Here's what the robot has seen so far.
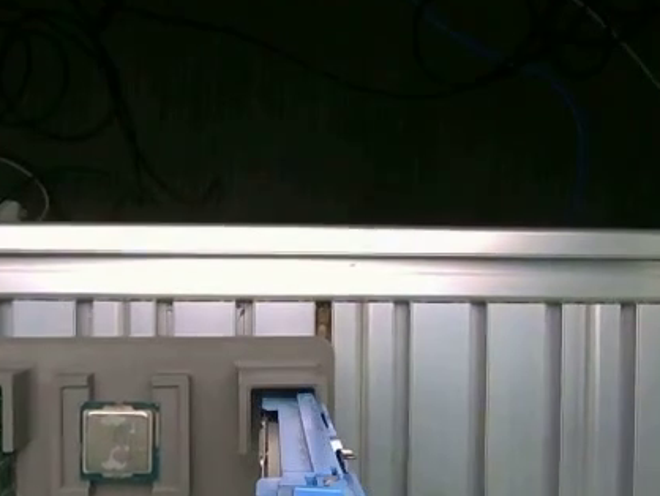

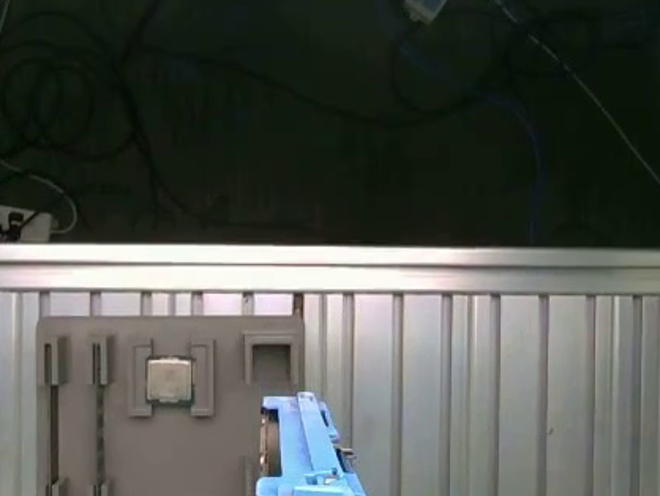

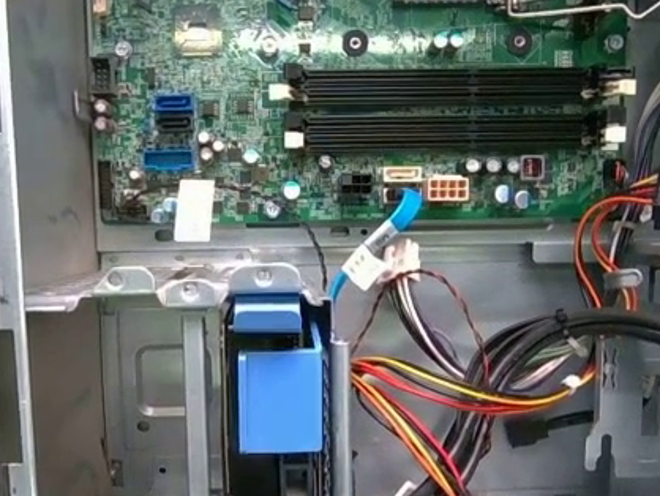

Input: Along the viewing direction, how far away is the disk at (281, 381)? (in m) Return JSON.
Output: {"value_m": 0.155}
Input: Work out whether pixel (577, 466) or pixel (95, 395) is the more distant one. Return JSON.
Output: {"value": "pixel (577, 466)"}
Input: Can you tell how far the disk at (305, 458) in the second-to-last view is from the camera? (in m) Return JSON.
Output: {"value_m": 0.163}
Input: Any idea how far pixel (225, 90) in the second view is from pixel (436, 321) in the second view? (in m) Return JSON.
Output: {"value_m": 0.952}
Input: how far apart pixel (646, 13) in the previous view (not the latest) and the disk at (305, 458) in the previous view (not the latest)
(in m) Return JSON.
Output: {"value_m": 1.561}
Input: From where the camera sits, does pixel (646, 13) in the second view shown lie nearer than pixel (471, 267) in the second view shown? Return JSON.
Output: {"value": false}
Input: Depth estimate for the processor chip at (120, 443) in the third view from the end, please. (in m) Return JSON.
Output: {"value_m": 0.277}
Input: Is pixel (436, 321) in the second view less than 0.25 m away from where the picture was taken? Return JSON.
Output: {"value": false}
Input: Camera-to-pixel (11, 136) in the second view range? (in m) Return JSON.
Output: {"value_m": 1.262}
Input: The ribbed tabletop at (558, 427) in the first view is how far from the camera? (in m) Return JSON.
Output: {"value_m": 0.328}
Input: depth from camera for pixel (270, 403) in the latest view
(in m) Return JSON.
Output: {"value_m": 0.154}
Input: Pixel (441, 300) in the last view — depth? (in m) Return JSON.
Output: {"value_m": 0.315}
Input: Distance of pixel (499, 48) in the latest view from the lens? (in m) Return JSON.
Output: {"value_m": 0.303}
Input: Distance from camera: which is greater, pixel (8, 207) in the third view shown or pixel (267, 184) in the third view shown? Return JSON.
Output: {"value": "pixel (267, 184) in the third view shown"}
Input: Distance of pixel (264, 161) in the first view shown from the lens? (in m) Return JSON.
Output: {"value_m": 1.144}
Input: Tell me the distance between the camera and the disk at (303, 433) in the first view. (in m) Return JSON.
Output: {"value_m": 0.202}
